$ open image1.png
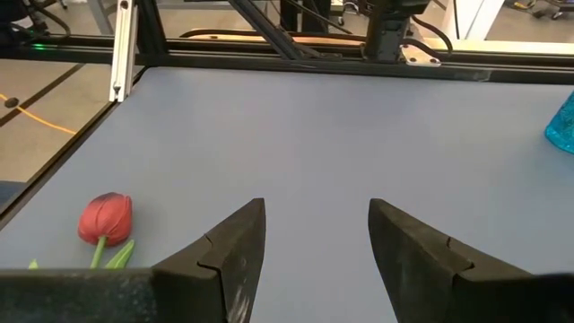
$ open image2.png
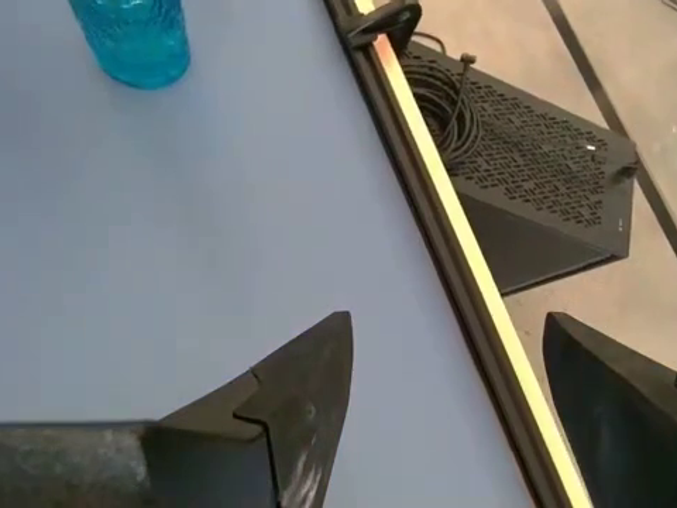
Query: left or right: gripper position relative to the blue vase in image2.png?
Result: right
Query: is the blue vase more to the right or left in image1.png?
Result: right
